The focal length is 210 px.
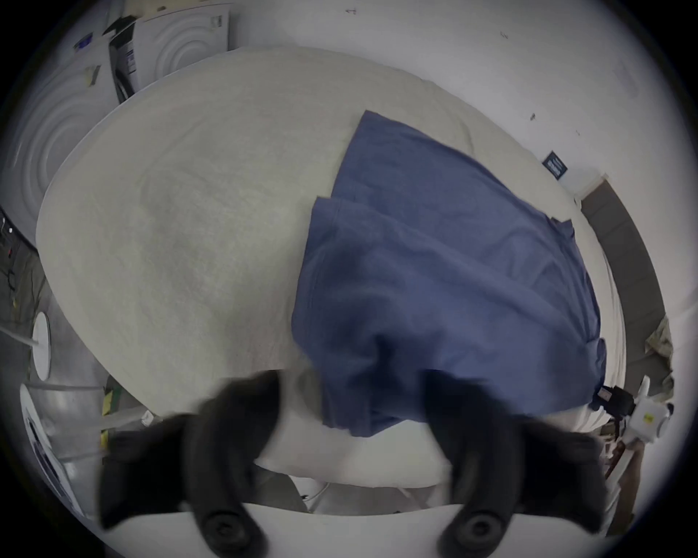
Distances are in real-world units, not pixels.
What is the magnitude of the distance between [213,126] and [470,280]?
336 mm

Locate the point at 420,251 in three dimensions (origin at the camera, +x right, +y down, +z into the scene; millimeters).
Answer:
(58, -24, 163)

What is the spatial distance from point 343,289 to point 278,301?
4.3cm

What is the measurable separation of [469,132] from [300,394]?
559mm

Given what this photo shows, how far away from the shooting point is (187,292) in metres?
0.114

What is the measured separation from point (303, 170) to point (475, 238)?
188mm

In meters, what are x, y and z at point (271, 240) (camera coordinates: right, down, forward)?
(-0.057, -0.028, 0.141)

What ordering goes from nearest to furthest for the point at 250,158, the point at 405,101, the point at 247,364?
1. the point at 247,364
2. the point at 250,158
3. the point at 405,101

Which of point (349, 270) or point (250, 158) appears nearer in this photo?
point (349, 270)

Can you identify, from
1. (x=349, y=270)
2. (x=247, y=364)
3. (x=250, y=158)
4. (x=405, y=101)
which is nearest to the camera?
(x=247, y=364)

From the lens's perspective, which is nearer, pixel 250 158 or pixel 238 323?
pixel 238 323

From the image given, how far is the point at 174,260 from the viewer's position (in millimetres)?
117

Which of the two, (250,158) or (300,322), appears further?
(250,158)

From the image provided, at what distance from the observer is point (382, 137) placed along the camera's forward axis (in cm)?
22.1

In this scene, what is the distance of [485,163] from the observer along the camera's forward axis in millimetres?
289

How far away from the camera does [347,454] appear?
0.108 metres

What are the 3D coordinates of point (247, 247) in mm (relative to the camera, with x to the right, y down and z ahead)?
(-72, -23, 135)

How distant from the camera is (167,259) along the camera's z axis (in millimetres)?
115

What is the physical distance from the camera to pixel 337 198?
16.7cm

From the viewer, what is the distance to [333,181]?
17.4 centimetres

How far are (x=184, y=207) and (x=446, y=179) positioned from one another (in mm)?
278

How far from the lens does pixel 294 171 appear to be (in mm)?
168

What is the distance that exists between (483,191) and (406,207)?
14.0cm
